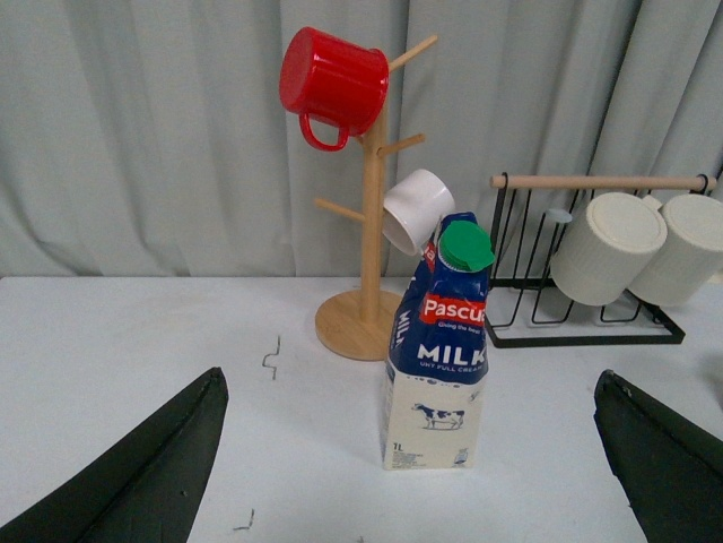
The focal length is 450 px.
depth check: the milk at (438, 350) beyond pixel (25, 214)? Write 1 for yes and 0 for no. 0
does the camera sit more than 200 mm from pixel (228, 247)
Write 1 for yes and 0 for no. 1
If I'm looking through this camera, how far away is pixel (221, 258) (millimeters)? About 599 mm from the camera.
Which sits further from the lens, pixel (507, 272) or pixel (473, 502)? Pixel (507, 272) is deeper.
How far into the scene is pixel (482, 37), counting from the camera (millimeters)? It's 444 mm away.
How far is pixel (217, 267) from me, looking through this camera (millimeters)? Maybe 611 mm.
